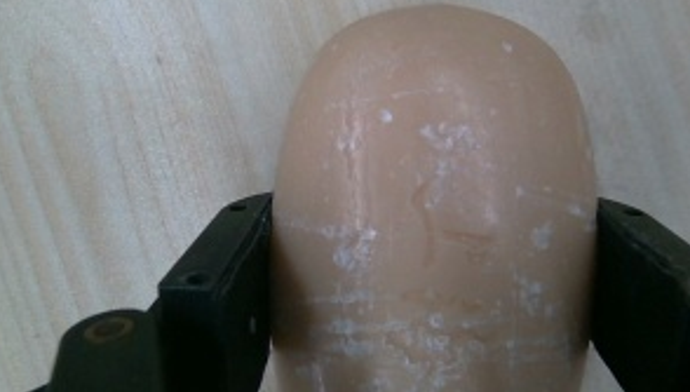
Is it the spot at pixel 134,134 or the beige soap bar @ 433,235 that's closer to the camera? Answer in JSON. Answer: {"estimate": "beige soap bar @ 433,235"}
Find the distance between the spot at pixel 371,292 and the camera. (Unit: centimeters) Answer in JSON. Answer: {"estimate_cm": 7.3}
In this picture, how far from the camera is the spot at pixel 88,313? (Unit: centimeters) Answer in JSON. Answer: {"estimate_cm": 11.8}
Estimate depth: the spot at pixel 113,198. (Unit: centimeters) Answer in JSON. Answer: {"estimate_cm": 11.6}
